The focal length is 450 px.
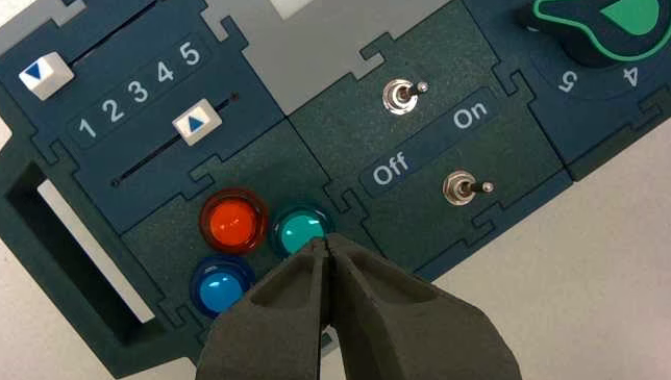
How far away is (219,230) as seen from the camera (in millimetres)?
204

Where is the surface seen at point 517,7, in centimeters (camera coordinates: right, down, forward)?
(8.4, -8.5, 21.5)

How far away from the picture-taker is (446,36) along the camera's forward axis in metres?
0.21

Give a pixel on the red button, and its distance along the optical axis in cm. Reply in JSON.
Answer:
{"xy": [233, 218], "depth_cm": 20.4}

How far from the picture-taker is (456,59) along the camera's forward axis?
0.706 ft

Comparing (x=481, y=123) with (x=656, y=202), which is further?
(x=656, y=202)

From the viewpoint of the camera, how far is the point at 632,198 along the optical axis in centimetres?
33.1

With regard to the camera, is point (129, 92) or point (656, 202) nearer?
point (129, 92)

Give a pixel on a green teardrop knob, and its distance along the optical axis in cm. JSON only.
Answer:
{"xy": [605, 16], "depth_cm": 20.0}

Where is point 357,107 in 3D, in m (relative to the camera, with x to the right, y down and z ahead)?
(0.010, -0.039, 0.212)

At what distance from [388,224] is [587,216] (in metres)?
0.18

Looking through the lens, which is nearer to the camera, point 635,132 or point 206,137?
point 206,137

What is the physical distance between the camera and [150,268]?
0.21 meters

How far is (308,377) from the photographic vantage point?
0.07m

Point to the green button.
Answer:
(301, 230)

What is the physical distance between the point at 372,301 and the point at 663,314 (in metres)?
0.35

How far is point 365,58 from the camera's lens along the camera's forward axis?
0.688 feet

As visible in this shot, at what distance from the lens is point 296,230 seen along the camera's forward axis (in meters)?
0.21

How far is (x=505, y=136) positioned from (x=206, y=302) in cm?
16.2

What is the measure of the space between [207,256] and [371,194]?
0.08 metres
